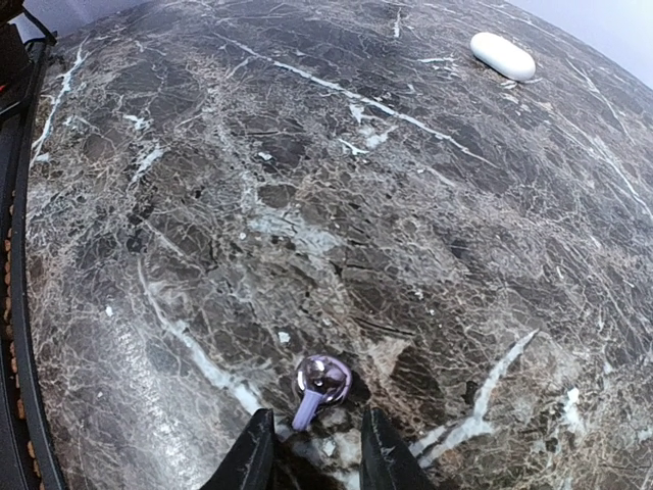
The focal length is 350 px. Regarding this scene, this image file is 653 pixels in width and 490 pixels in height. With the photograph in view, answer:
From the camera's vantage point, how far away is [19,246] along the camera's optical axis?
138 millimetres

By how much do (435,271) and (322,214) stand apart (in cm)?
5.3

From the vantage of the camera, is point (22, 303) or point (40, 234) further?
point (40, 234)

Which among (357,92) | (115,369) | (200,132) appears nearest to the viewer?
(115,369)

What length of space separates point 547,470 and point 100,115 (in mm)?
313

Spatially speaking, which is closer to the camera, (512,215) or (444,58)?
(512,215)

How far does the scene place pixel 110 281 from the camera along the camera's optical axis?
0.423 feet

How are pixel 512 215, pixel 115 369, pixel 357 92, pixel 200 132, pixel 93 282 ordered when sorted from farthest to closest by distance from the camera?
pixel 357 92 → pixel 200 132 → pixel 512 215 → pixel 93 282 → pixel 115 369

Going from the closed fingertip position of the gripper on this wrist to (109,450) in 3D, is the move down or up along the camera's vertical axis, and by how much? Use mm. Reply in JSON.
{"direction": "down", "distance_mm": 17}

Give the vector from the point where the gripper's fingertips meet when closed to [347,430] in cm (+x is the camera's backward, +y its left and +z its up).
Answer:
(-0.6, -0.9, -0.6)

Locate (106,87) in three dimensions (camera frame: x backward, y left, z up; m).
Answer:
(-0.230, 0.172, 0.129)

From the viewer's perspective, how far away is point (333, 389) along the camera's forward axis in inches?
3.88

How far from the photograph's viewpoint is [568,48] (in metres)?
0.34

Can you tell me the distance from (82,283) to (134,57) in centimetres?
24.5

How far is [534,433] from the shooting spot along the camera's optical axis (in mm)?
95

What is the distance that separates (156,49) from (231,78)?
120 mm

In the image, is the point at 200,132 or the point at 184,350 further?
the point at 200,132

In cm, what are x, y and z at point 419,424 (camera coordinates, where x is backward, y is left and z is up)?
(-10.0, -3.3, -5.8)

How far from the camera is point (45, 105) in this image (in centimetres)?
22.4

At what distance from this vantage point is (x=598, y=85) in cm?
27.3

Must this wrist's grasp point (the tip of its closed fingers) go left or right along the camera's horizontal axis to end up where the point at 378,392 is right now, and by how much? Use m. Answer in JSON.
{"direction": "right", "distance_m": 0.020}

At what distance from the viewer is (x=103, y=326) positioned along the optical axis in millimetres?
117

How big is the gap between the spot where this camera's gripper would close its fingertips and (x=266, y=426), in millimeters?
20

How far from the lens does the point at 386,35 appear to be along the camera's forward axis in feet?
0.93

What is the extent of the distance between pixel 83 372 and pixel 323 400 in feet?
0.30

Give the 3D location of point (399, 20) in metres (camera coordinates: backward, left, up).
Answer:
(-0.313, -0.088, 0.239)

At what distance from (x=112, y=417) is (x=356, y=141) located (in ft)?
0.56
